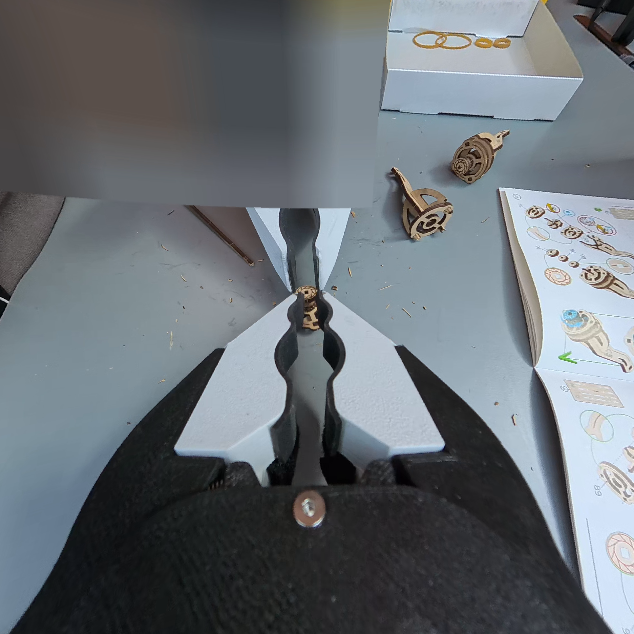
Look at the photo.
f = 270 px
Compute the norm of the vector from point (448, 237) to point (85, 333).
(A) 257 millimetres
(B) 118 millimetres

A

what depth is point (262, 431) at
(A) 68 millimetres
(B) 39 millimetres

A

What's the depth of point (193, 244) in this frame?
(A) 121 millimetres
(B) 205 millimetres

B

